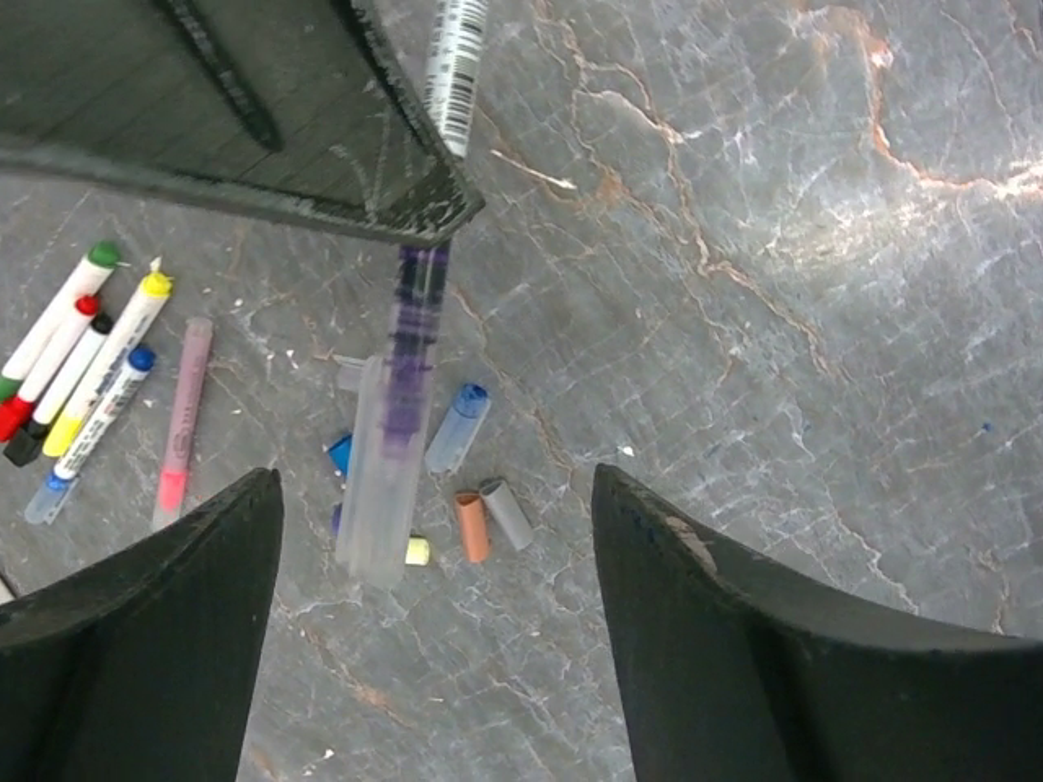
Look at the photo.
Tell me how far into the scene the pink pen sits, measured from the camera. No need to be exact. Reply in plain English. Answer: 0.31 m or so.
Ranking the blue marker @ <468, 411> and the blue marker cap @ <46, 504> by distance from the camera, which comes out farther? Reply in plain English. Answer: The farther one is the blue marker cap.
